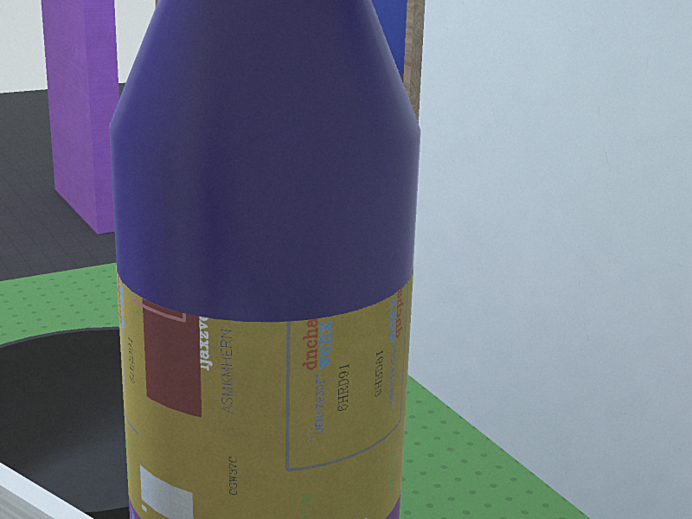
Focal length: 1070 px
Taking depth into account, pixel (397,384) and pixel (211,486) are 0.053m apart.
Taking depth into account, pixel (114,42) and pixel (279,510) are 2.824m apart.
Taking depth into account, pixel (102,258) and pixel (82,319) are 2.408m apart.
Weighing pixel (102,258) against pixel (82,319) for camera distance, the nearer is pixel (82,319).
